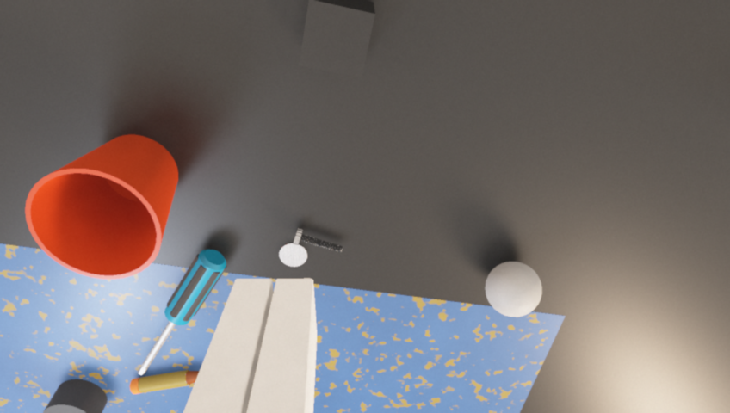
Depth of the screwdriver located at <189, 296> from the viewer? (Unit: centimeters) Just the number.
43.8
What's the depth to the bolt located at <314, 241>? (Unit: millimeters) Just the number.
430
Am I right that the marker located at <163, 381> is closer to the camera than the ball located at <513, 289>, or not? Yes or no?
No.
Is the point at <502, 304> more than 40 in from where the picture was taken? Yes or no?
No.
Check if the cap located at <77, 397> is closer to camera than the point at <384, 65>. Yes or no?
No.
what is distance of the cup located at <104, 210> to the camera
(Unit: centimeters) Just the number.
39.5
